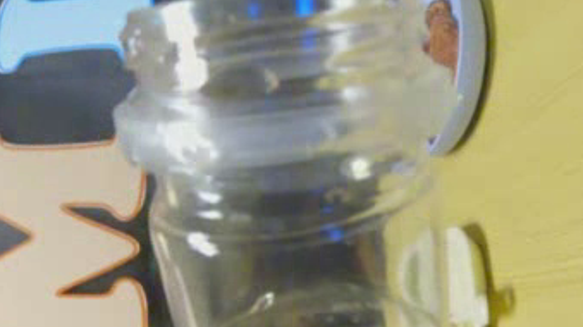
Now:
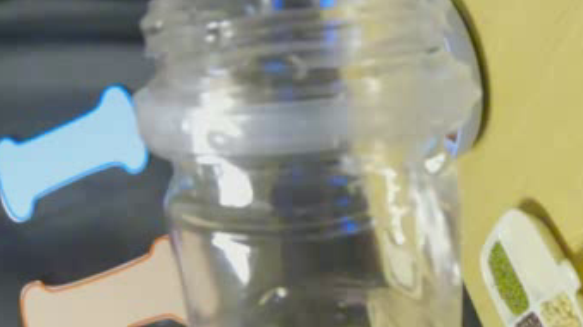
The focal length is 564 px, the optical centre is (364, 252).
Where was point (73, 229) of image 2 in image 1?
[48, 94]
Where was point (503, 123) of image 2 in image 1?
[482, 143]
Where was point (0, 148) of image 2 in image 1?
[12, 0]
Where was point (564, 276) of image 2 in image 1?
[478, 308]
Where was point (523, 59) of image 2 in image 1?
[528, 96]
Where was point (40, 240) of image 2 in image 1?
[14, 94]
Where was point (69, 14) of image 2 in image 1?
out of view
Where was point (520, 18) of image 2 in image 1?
[543, 57]
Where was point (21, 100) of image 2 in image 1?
out of view
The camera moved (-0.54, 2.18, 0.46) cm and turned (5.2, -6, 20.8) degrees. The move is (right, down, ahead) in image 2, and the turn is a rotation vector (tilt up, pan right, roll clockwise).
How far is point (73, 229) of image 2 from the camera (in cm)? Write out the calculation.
Same point in image 1: (48, 94)
Lens distortion: too large to triangulate
Depth ≈ 76.7 cm
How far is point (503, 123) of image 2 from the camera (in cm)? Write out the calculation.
Same point in image 1: (482, 143)
Lens distortion: too large to triangulate
Depth ≈ 39.5 cm
